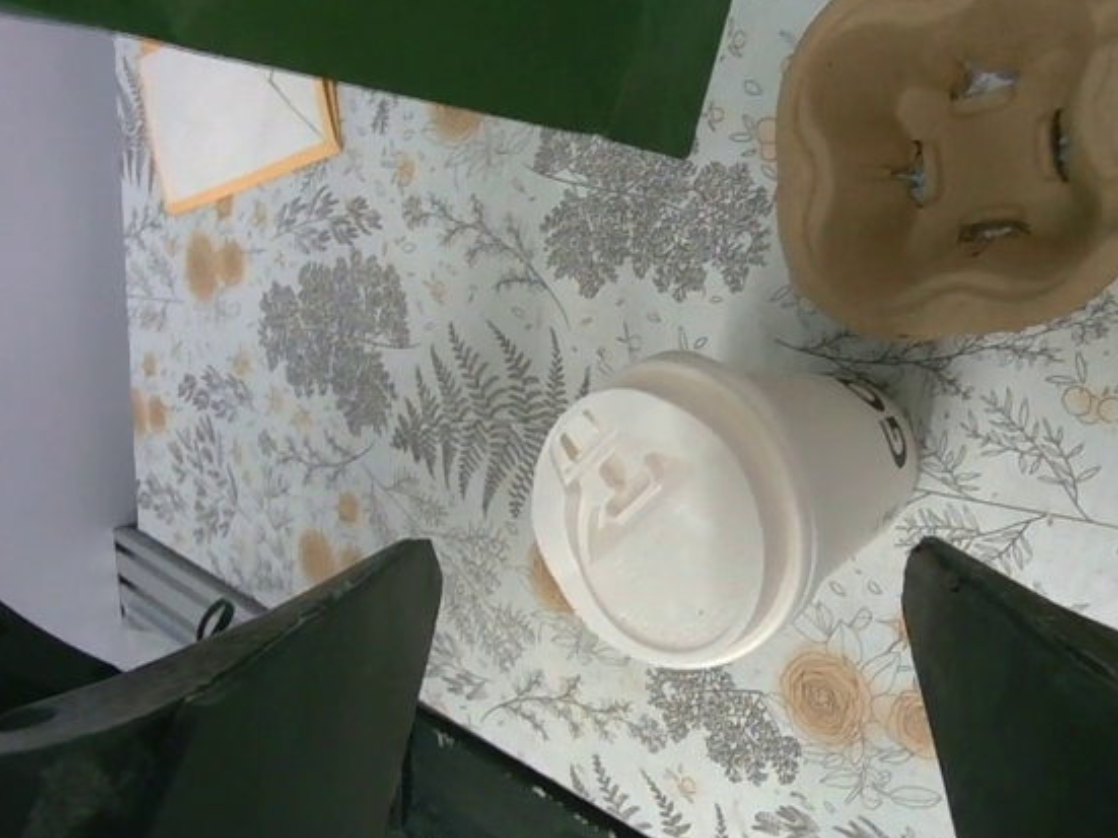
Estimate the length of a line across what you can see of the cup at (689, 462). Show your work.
Actual size ≈ 7.4 cm
Opposite edges: (613, 385), (813, 589)
Size in the image = √((813 − 613)² + (589 − 385)²) = 286 px
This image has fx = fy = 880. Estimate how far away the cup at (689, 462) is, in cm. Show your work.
Distance = focal length × actual size ÷ size in the image = 880 × 7.4 ÷ 286 = 22.8 cm
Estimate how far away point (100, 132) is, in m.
0.659
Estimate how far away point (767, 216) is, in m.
0.339
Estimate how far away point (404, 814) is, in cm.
53.8
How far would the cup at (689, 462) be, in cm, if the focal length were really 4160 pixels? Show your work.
Distance = focal length × actual size ÷ size in the image = 4160 × 7.4 ÷ 286 = 107.6 cm
